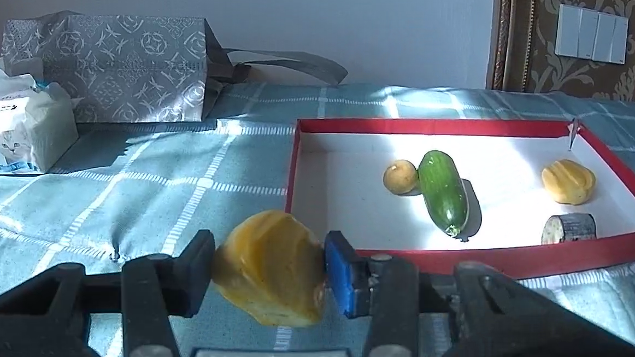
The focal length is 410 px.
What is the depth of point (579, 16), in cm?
52.6
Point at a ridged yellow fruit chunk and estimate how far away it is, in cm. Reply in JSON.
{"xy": [267, 270], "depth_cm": 12.7}
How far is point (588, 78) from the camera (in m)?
0.572
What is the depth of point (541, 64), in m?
0.580
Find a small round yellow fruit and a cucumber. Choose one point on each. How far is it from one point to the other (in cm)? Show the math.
Small round yellow fruit: pixel (400, 176), depth ≈ 30.7 cm
Cucumber: pixel (440, 181), depth ≈ 28.1 cm
Offset across the image ≈ 2.3 cm
Depth offset = 30.7 − 28.1 = 2.6 cm
Straight-line distance = √(offset across the image² + depth offset²) = √(2.3² + 2.6²) = 3.5 cm
